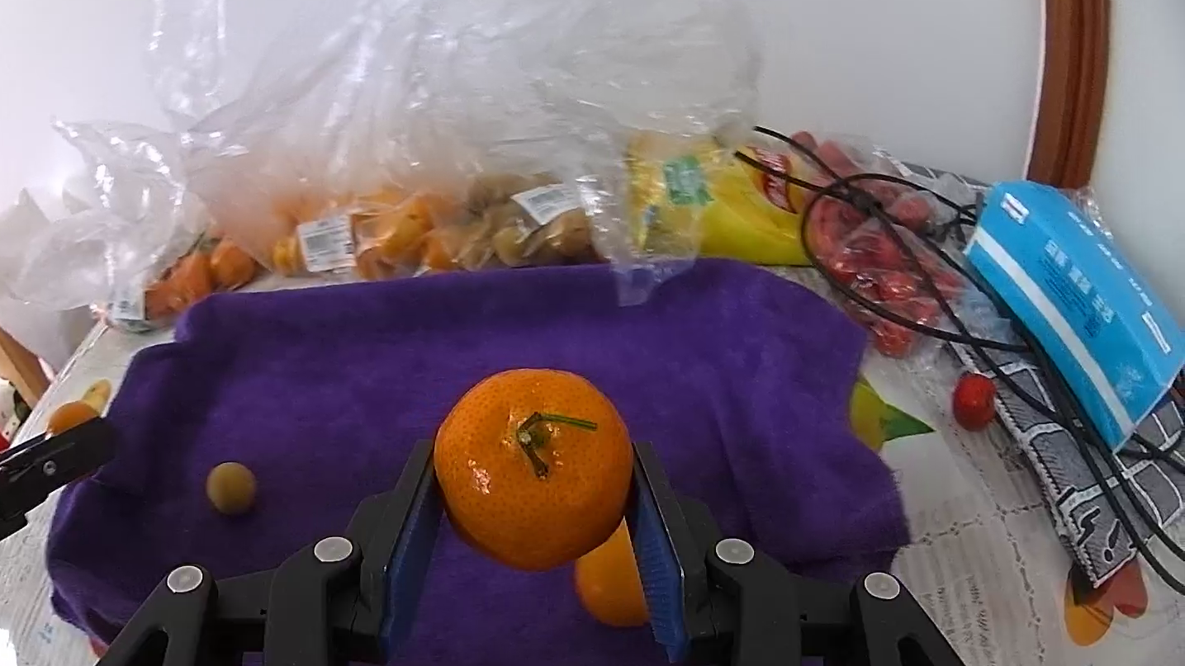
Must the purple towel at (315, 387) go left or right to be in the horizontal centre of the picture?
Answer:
right
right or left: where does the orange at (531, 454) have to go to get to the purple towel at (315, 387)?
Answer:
left
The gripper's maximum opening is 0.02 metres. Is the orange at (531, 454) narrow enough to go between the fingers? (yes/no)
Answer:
no
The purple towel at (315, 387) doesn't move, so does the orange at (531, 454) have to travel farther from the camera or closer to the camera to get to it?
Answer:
farther
